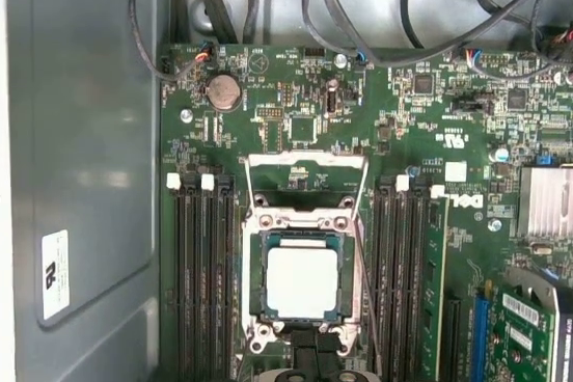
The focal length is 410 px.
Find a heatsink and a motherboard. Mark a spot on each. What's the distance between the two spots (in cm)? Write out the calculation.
Heatsink: pixel (561, 197), depth ≈ 24.8 cm
Motherboard: pixel (425, 213), depth ≈ 25.4 cm
Gap in the image plane ≈ 8.3 cm
Depth gap = 25.4 - 24.8 = 0.6 cm
Distance = sqrt(gap in the image plane^2 + depth gap^2) = sqrt(8.3^2 + 0.6^2) = 8.3 cm
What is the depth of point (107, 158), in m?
0.194
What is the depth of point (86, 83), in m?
0.173
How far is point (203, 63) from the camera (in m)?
0.256
